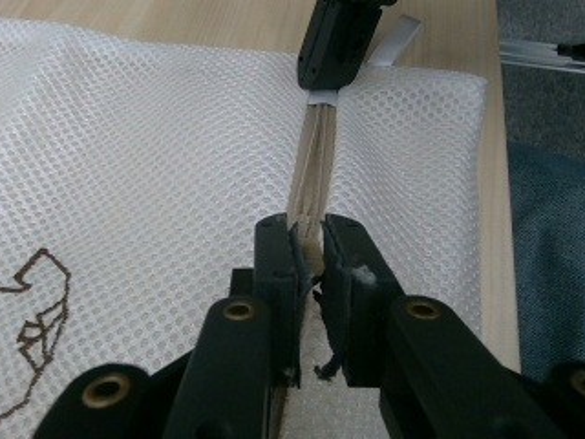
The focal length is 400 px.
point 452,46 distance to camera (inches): 8
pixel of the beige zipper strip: 313,172
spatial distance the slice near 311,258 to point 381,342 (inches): no slice in view
